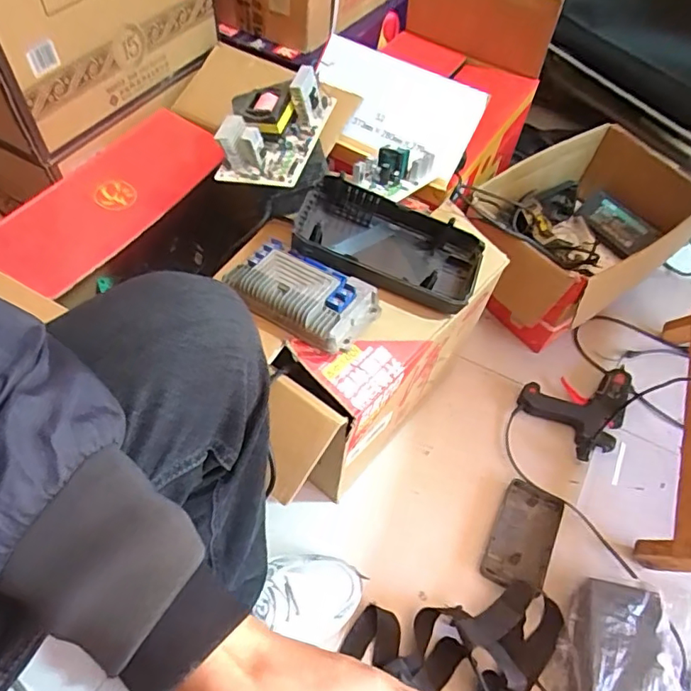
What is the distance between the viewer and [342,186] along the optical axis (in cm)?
66.2

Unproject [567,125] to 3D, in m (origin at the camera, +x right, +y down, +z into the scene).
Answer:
(0.498, -0.492, 1.210)

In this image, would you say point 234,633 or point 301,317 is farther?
point 301,317

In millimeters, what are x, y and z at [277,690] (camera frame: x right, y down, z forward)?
(-29, 147, 230)

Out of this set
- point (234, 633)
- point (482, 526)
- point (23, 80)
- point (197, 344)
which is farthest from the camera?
point (482, 526)

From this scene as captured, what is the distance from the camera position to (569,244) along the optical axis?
102.6 centimetres

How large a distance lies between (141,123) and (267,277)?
0.43 meters

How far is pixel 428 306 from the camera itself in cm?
63.8

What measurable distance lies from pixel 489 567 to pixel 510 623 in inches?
3.72

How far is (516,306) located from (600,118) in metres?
0.47

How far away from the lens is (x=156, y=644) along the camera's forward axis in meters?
0.24

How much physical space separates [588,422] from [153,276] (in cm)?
73.8

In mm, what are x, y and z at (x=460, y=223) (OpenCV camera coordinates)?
(144, -152, 675)

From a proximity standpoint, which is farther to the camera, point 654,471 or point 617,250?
point 617,250

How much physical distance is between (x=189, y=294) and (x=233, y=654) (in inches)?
8.26

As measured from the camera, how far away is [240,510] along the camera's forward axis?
479 millimetres

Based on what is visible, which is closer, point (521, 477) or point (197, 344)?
point (197, 344)

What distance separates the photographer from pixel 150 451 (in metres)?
0.33

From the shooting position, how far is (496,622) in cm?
66.1

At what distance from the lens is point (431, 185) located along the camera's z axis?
807 millimetres

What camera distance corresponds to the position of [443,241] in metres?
0.67

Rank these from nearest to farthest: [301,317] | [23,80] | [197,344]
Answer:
[197,344]
[301,317]
[23,80]

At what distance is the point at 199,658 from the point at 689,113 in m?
1.00
